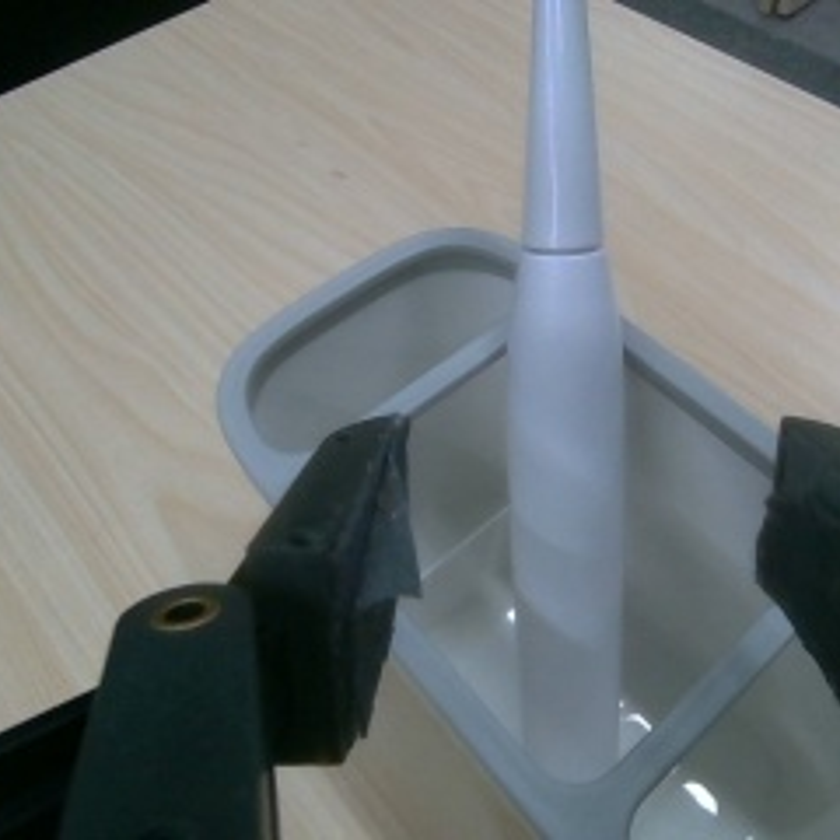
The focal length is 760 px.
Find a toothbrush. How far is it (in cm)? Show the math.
Position in the image: (565, 351)
Opposite edges: (509, 390), (621, 390)
Size in the image = 621 - 509 = 112 px
Physical size ≈ 2.2 cm
Depth = focal length · physical size / size in the image = 760 · 2.2 / 112 = 14.9 cm
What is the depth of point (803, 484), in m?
0.091
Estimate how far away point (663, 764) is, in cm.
11.1
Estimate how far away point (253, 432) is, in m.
0.145
